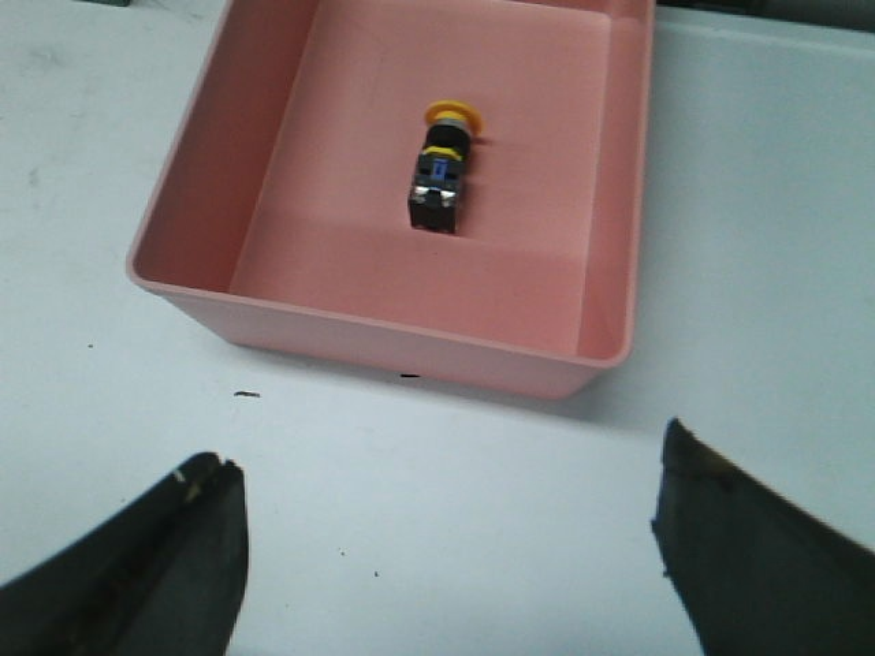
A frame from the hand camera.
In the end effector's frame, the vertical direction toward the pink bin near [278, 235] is down.
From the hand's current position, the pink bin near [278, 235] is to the left.
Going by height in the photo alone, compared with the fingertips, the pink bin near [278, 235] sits higher.
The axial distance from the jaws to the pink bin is 12.9 inches.
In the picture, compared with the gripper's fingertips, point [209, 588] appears lower.
